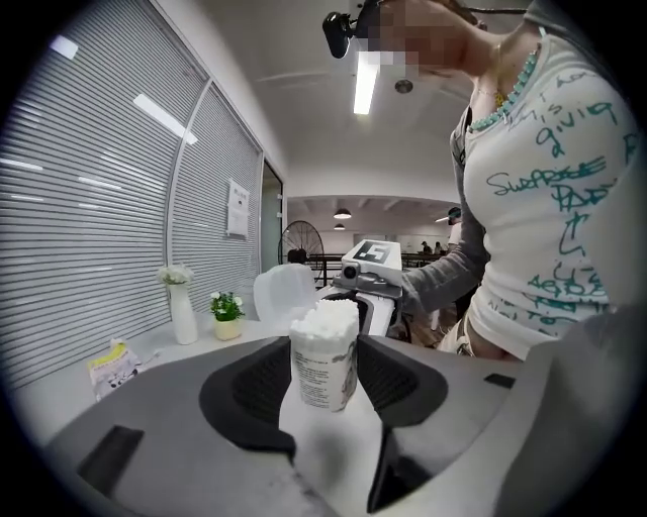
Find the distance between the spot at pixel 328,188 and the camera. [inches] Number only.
107.9
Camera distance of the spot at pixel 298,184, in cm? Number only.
276.2
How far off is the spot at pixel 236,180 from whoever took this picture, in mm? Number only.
1234
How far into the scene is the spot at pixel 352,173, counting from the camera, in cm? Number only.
268.3
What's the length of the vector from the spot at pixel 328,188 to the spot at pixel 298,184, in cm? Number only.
57.9
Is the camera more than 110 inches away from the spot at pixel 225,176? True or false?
false
